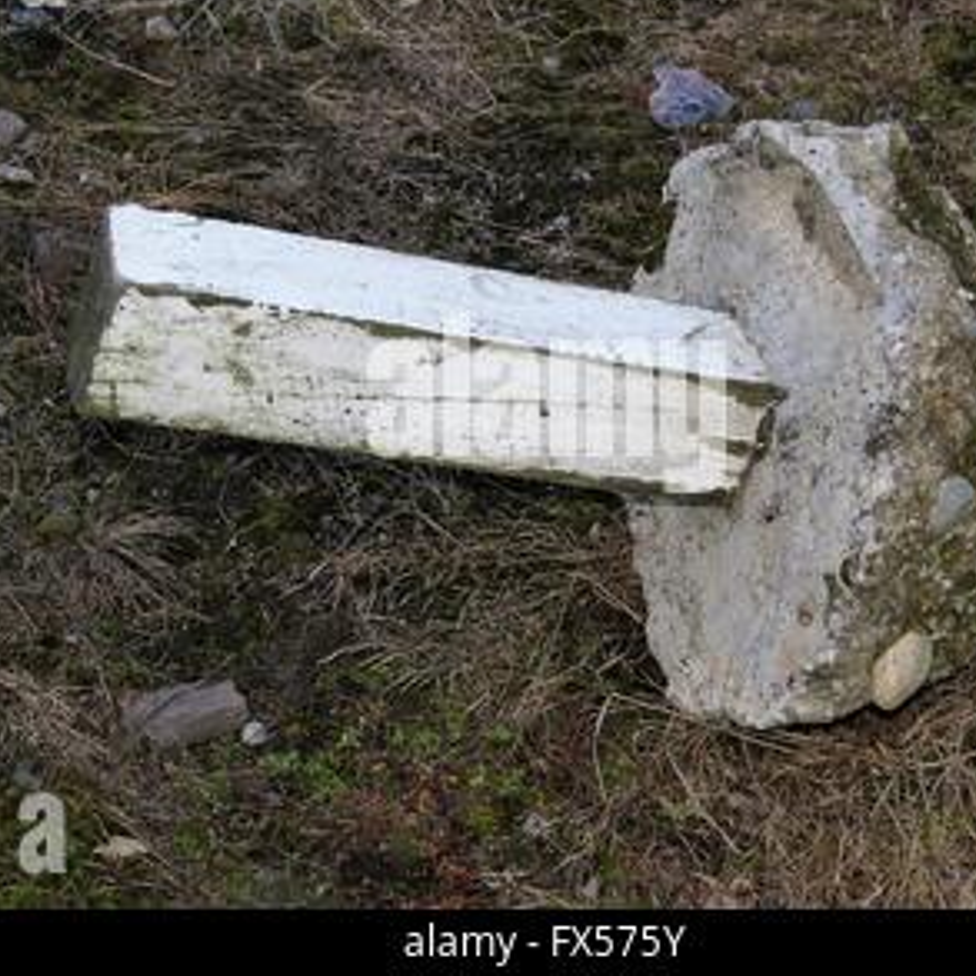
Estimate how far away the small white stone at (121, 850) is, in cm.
299.0
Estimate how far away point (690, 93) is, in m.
4.11
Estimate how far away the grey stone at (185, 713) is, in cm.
315.2
